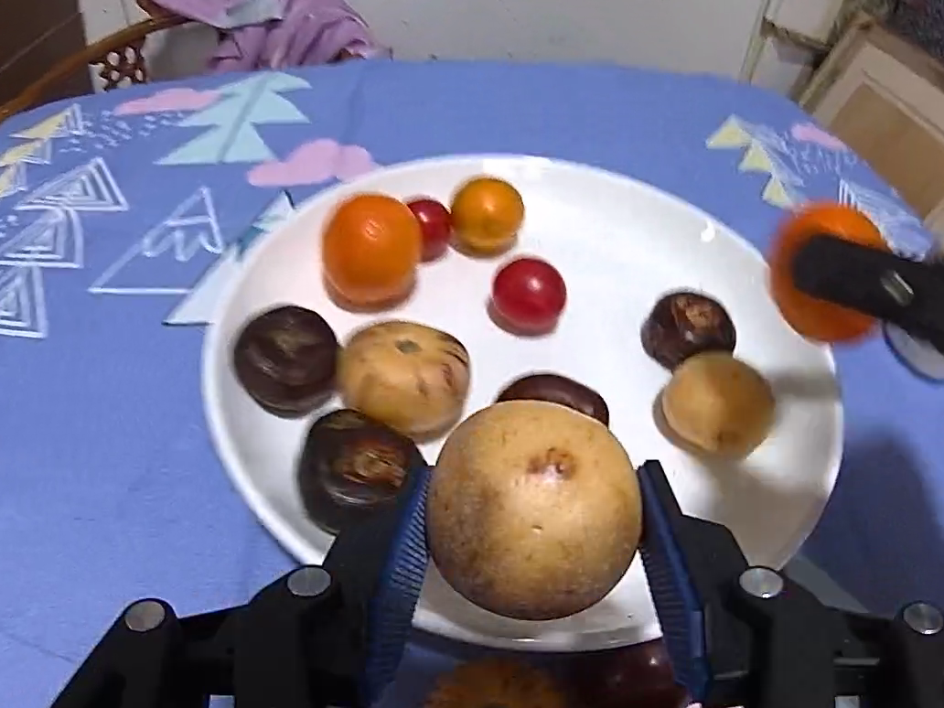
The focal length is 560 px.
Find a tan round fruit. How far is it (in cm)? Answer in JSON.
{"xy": [533, 488], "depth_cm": 9.8}
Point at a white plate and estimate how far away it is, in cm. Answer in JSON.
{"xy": [620, 240], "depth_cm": 30.0}
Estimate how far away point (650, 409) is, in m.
0.23
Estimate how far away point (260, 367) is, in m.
0.18
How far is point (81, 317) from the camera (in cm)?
21.9
